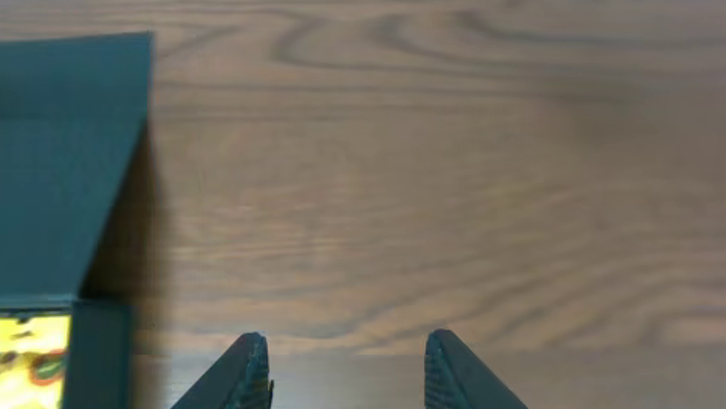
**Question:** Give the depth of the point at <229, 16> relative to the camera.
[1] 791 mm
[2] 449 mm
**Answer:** [2] 449 mm

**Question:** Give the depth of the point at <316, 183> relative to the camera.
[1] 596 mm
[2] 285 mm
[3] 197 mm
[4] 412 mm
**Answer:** [4] 412 mm

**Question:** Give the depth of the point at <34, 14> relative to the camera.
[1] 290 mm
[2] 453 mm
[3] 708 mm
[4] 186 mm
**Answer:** [2] 453 mm

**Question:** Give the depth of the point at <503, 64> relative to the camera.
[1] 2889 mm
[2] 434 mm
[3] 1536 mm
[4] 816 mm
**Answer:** [2] 434 mm

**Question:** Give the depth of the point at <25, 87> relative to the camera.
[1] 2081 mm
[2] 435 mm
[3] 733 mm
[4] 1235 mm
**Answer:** [2] 435 mm

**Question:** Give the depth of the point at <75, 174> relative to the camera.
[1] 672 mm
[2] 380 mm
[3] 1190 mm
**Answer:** [2] 380 mm

